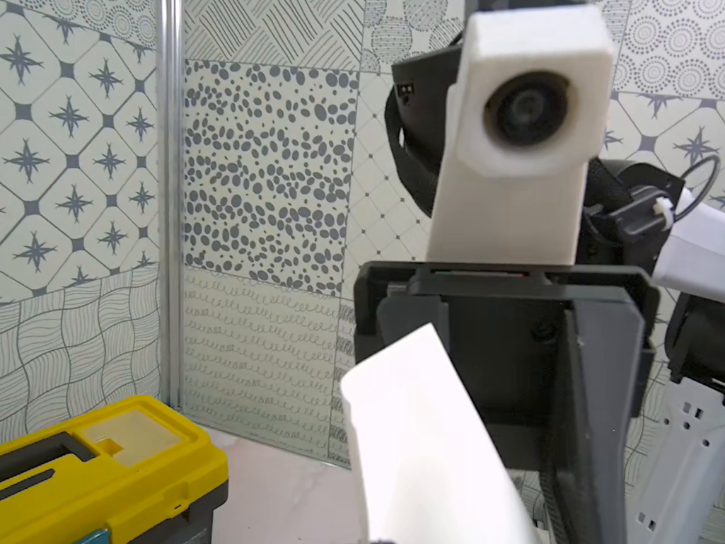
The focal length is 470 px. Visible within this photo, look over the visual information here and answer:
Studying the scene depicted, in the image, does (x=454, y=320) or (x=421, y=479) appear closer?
(x=421, y=479)

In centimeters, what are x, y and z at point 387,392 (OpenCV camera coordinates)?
(0.6, 2.9, 11.8)

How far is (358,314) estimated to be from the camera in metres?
0.17

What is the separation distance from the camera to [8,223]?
61.9 cm

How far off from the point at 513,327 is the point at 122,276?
0.81 m

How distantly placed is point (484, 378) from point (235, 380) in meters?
0.84

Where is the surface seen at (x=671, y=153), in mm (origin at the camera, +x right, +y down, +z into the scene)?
(420, -149, 654)

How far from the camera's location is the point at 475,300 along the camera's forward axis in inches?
5.91

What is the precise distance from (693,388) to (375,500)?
42.1 cm

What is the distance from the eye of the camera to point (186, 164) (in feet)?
2.91

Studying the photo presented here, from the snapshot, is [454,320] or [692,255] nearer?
[454,320]

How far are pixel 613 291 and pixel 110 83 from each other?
807mm

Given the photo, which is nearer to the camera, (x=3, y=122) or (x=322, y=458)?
(x=3, y=122)

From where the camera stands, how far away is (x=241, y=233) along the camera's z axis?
0.88 m

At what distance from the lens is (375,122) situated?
30.02 inches

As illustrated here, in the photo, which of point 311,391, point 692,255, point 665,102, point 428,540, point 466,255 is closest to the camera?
point 428,540

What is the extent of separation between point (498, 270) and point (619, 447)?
71 mm

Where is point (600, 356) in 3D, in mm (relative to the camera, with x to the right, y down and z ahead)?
(65, 22, 129)

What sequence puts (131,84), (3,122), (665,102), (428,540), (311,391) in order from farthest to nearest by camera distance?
(311,391)
(131,84)
(665,102)
(3,122)
(428,540)

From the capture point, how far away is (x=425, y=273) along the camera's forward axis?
0.17m

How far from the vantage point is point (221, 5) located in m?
0.81

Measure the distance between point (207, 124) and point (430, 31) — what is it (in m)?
0.41

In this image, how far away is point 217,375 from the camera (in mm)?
950
